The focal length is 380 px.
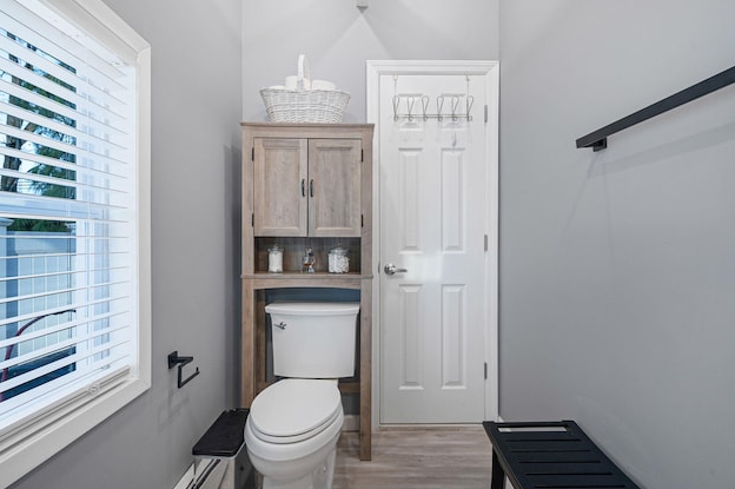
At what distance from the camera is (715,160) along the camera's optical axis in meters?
0.86

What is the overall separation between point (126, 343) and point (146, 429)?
319 mm

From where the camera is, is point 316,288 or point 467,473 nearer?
point 467,473

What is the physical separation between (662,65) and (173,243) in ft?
5.53

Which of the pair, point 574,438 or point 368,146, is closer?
point 574,438

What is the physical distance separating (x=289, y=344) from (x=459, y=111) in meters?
1.68

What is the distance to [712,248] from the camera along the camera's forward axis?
34.3 inches

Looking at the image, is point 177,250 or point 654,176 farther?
point 177,250

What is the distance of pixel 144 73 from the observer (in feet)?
4.03

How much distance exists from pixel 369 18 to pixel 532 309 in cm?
190

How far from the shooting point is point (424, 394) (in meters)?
2.31

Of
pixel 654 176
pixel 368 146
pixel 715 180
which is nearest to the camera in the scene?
pixel 715 180

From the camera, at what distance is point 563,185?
1.53 meters

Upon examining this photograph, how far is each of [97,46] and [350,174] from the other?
3.76 ft

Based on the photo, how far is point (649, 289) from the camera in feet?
3.45

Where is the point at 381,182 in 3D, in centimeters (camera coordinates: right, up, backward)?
(8, 38, -228)

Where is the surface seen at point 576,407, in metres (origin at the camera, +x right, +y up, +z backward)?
(0.79, -0.61, -1.42)

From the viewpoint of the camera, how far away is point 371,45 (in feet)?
7.45

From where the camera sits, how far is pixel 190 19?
1572mm

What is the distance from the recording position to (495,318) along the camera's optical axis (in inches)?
89.5

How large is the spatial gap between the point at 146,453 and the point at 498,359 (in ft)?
6.02

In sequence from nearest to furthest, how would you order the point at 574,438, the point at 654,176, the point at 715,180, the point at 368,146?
the point at 715,180 → the point at 654,176 → the point at 574,438 → the point at 368,146

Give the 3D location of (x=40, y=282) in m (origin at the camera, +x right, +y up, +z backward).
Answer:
(-0.79, -0.09, -0.92)
